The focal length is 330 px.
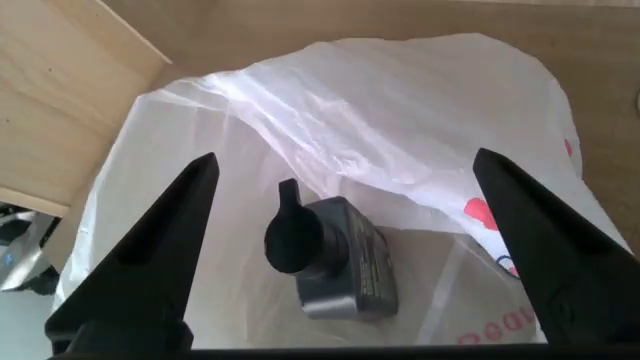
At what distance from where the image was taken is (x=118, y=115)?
1.578 feet

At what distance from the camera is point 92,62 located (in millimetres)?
431

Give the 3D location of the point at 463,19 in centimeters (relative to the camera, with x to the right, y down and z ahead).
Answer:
(14.3, -15.9, 31.8)

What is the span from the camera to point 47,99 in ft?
1.358

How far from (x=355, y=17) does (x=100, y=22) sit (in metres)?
0.329

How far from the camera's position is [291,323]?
248 millimetres

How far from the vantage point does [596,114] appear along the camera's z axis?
9.23 inches

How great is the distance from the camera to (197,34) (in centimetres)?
49.6

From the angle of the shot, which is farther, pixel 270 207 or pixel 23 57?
pixel 23 57

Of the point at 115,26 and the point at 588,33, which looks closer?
the point at 588,33

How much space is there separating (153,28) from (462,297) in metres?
0.493

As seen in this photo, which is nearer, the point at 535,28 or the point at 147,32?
the point at 535,28

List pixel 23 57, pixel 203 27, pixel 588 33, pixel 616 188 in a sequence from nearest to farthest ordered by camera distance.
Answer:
1. pixel 616 188
2. pixel 588 33
3. pixel 23 57
4. pixel 203 27

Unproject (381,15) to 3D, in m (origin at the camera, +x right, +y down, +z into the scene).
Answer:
(0.071, -0.185, 0.364)

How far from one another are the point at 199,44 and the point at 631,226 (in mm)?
523

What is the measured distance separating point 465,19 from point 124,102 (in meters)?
0.463

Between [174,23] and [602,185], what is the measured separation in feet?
1.720

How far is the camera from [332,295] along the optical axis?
0.150 m

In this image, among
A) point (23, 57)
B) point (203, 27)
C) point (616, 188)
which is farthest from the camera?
point (203, 27)

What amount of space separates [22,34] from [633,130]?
593 mm

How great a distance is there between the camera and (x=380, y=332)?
0.722 feet

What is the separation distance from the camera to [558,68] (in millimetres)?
260

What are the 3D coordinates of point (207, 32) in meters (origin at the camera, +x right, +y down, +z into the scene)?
(-0.168, -0.225, 0.492)
